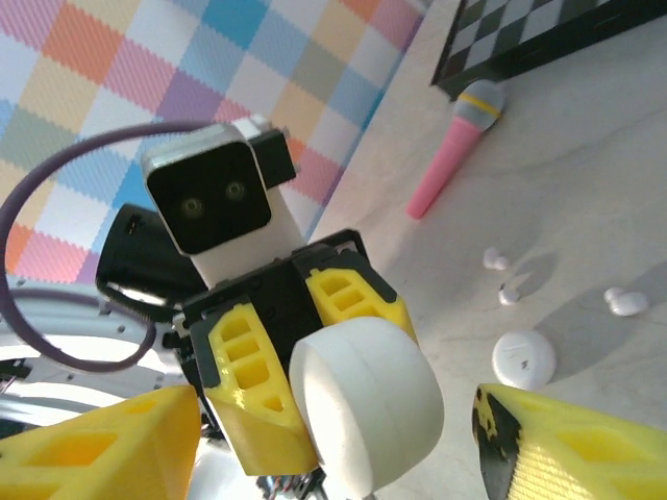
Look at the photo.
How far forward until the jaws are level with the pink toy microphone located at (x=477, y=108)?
That'd be 16 inches.
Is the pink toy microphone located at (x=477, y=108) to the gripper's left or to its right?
Right, judging by the image.
